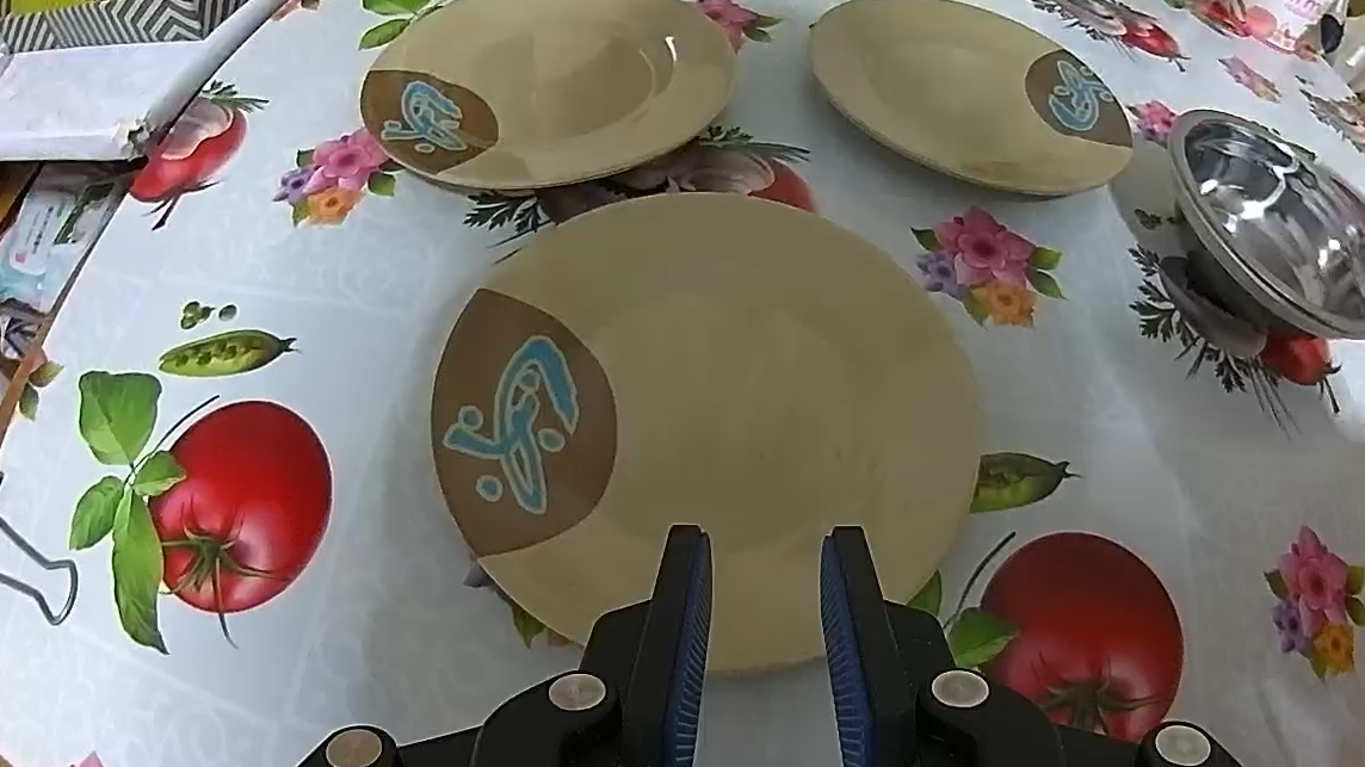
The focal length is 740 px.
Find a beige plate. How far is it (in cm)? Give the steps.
Position in the image: (720, 363)
Opposite edges: (439, 368), (972, 488)
Apparent span = sqrt((972 - 439)^2 + (488 - 368)^2) = 546 px
True span: about 14.8 cm
Distance = focal length * true span / apparent span = 740 * 14.8 / 546 = 20.1 cm
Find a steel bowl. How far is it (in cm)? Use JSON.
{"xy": [1290, 239], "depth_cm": 28.2}
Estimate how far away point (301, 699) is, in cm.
14.5
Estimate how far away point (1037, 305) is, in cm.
24.6
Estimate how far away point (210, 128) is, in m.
0.25
